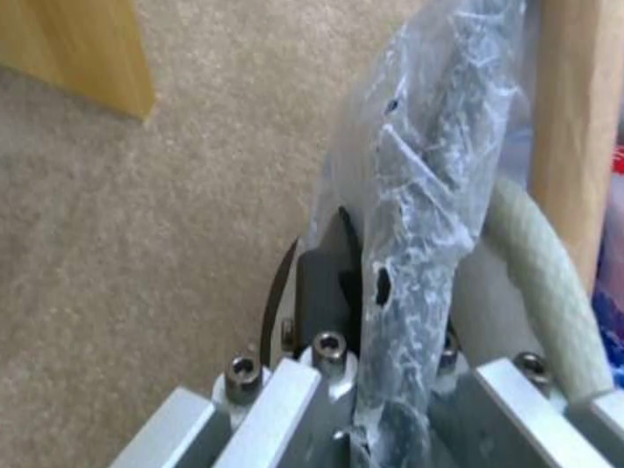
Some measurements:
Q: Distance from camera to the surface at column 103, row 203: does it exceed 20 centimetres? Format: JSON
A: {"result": true}
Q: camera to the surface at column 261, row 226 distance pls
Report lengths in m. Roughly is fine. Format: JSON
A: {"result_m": 0.39}
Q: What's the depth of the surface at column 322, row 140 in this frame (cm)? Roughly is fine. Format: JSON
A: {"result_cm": 42}
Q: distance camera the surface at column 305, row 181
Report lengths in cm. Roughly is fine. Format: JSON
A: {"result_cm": 41}
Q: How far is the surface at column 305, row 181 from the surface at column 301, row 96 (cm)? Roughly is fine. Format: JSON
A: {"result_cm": 7}
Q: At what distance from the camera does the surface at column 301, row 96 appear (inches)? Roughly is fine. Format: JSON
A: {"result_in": 17}
